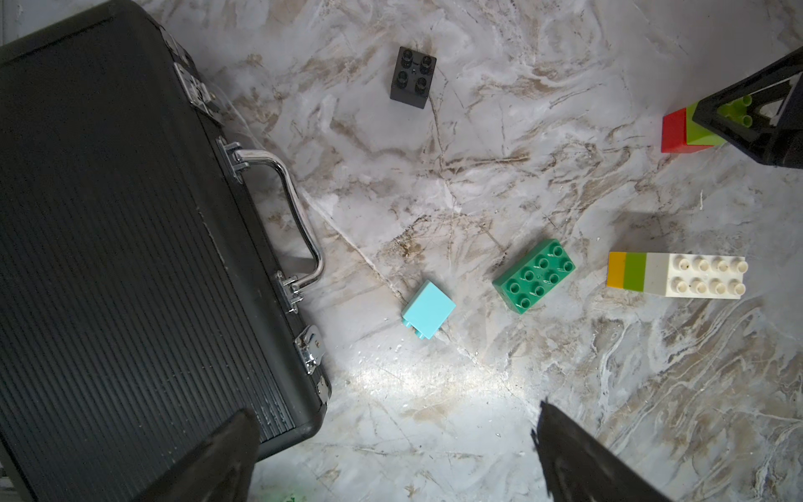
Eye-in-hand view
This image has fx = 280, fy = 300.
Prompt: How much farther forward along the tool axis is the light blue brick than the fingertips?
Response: The light blue brick: 143 millimetres.

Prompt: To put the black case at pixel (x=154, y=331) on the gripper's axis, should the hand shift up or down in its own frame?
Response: It's down in the gripper's frame.

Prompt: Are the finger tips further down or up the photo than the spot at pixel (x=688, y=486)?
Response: The finger tips are further up in the photo.

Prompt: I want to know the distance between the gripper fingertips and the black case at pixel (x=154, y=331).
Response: approx 186 millimetres

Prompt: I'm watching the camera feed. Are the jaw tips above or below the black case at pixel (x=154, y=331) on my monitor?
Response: In the picture, the jaw tips are below the black case at pixel (x=154, y=331).

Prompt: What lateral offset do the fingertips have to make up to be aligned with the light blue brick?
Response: 30 millimetres right, roughly.

